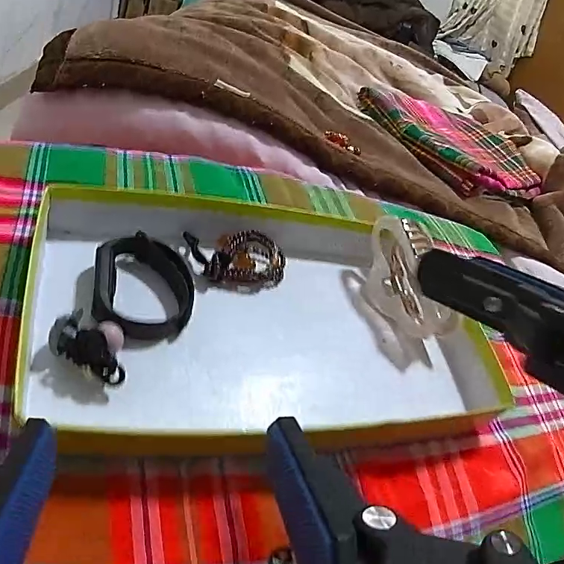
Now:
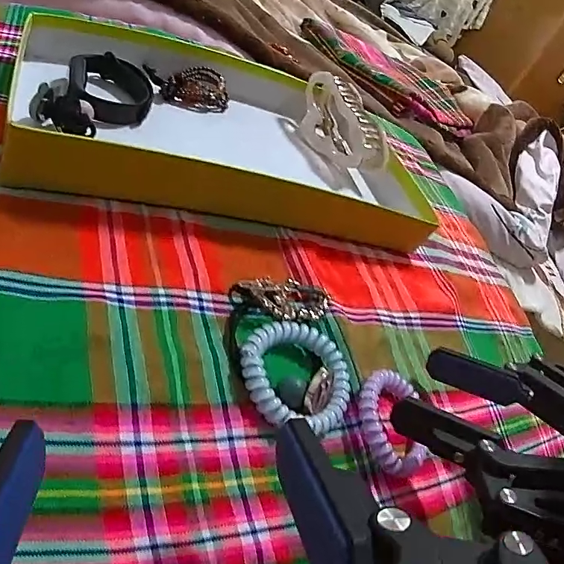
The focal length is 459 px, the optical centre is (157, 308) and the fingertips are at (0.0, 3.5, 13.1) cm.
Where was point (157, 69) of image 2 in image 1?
[199, 237]
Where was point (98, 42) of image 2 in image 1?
[128, 214]
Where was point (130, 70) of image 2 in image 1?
[165, 255]
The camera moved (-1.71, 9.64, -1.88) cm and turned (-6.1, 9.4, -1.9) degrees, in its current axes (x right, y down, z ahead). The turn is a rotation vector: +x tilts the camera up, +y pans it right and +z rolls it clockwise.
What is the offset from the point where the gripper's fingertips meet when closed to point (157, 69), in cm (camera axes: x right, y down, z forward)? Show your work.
Match in image 1: (199, 237)
Lens distortion: too large to triangulate
Depth ≈ 30.0 cm
Right of the camera ≈ 0.0 cm
Down from the camera ≈ -17.4 cm
From the fingertips = (right, down, depth) - fingertips = (0.0, -17.4, 30.0) - (0.0, 3.5, 13.1) = (0.0, -20.9, 16.9) cm
Is that point where the fingertips would close? no
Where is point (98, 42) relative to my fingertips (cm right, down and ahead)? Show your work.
Match in image 1: (128, 214)
Lens distortion: too large to triangulate
Depth ≈ 27.8 cm
Right of the camera ≈ -4.1 cm
Down from the camera ≈ -18.5 cm
From the fingertips = (right, down, depth) - fingertips = (-4.1, -18.5, 27.8) - (0.0, 3.5, 13.1) = (-4.1, -22.0, 14.7) cm
Is that point where the fingertips would close? no
